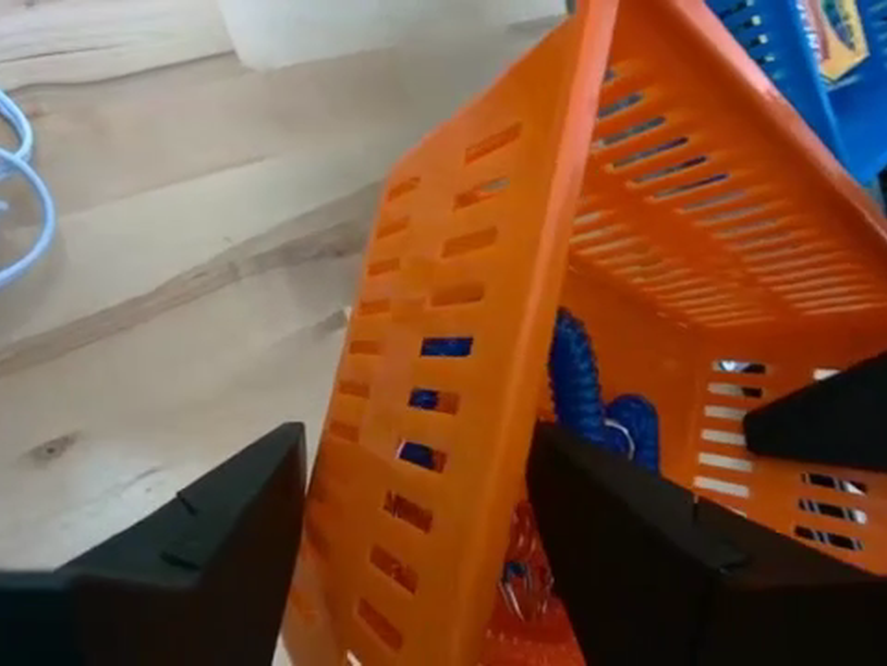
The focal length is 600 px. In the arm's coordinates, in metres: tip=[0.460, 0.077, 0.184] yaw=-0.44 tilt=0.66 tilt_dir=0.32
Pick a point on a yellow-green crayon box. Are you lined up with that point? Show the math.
Yellow-green crayon box: pixel (836, 37)
Spot straight below the gripper: (182, 413)
Error right in the image ~ 0.251 m
Error up in the image ~ 0.170 m
Image right, in the arm's axes = (cos(yaw), sin(yaw)) = (cos(-0.44), sin(-0.44)) = (0.905, -0.426)
Image up, in the arm's axes = (-sin(yaw), cos(yaw)) = (0.426, 0.905)
Move = error right * image right + error up * image up = 0.251 * (0.905, -0.426) + 0.170 * (0.426, 0.905) = (0.300, 0.047) m
Target = tip + move = (0.460, 0.077) + (0.300, 0.047) = (0.760, 0.124) m
Distance to move = sqrt(0.300**2 + 0.047**2) = 0.304 m
Lined up (within 0.02 m)? 0.304 >= 0.02, so no
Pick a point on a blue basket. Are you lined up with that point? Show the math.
Blue basket: pixel (876, 110)
Spot straight below the gripper: (182, 413)
Error right in the image ~ 0.281 m
Error up in the image ~ 0.142 m
Image right, in the arm's axes = (cos(yaw), sin(yaw)) = (cos(-0.44), sin(-0.44)) = (0.905, -0.426)
Image up, in the arm's axes = (-sin(yaw), cos(yaw)) = (0.426, 0.905)
Move = error right * image right + error up * image up = 0.281 * (0.905, -0.426) + 0.142 * (0.426, 0.905) = (0.315, 0.009) m
Target = tip + move = (0.460, 0.077) + (0.315, 0.009) = (0.775, 0.086) m
Distance to move = sqrt(0.315**2 + 0.009**2) = 0.315 m
Lined up (within 0.02 m)? 0.315 >= 0.02, so no
